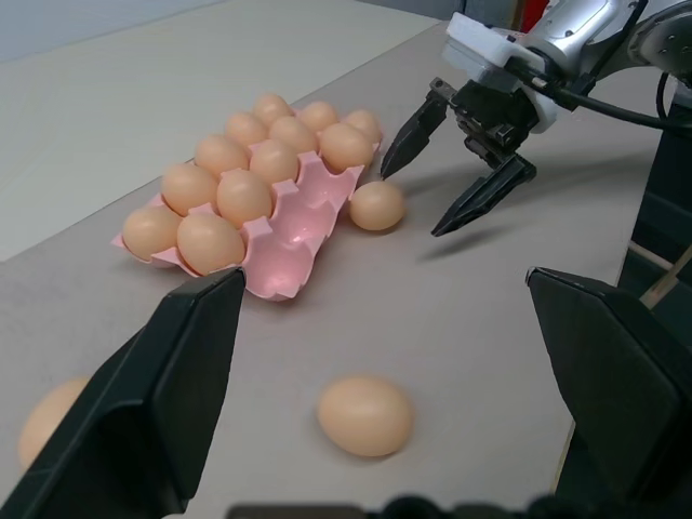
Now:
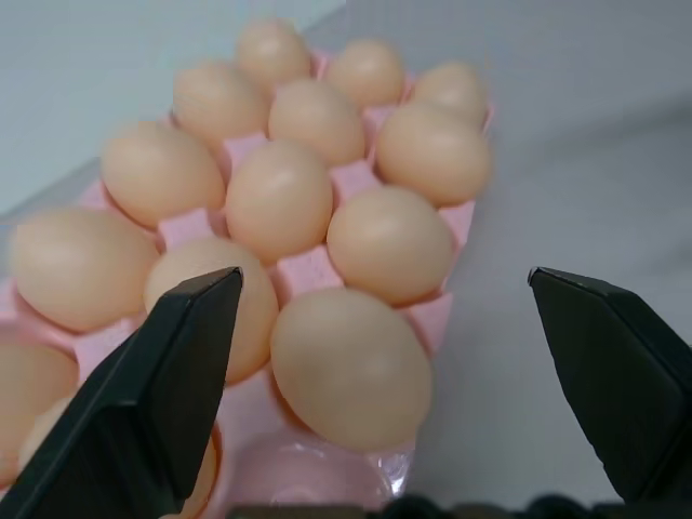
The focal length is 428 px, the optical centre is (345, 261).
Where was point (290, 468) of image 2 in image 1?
[276, 255]
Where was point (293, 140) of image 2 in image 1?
[280, 142]
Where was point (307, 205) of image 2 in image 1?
[285, 164]
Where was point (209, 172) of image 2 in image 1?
[241, 156]
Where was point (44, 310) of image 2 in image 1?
[175, 202]
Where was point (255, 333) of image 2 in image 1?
[262, 205]
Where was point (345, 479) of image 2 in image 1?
[299, 258]
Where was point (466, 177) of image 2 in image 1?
[361, 154]
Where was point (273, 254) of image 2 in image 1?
[270, 185]
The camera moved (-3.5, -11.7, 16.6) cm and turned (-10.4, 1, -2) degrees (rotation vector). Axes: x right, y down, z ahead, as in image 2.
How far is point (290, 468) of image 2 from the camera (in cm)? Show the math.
Same point in image 1: (276, 255)
Lens distortion: small
Without the rotation = (276, 255) rotated by (10.4, -1, 2) degrees = (268, 173)
Disparity in y = 173 - 468 = -295 px
Pixels from centre = 173 - 261 = -88 px
Depth = (focal length * move down - pixels from centre * move ahead) / disparity = (428 * (-11.7) - (-88) * 16.6) / (-295) = (-5007.6 - (-1460.8)) / (-295) = -3546.8 / (-295) = 12.0 cm
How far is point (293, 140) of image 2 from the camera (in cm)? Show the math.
Same point in image 1: (280, 142)
Lens distortion: small
Without the rotation = (280, 142) rotated by (10.4, -1, 2) degrees = (273, 50)
Disparity in y = 50 - 140 = -90 px
Pixels from centre = 50 - 261 = -211 px
Depth = (focal length * move down - pixels from centre * move ahead) / disparity = (428 * (-11.7) - (-211) * 16.6) / (-90) = (-5007.6 - (-3502.6)) / (-90) = -1505 / (-90) = 16.7 cm
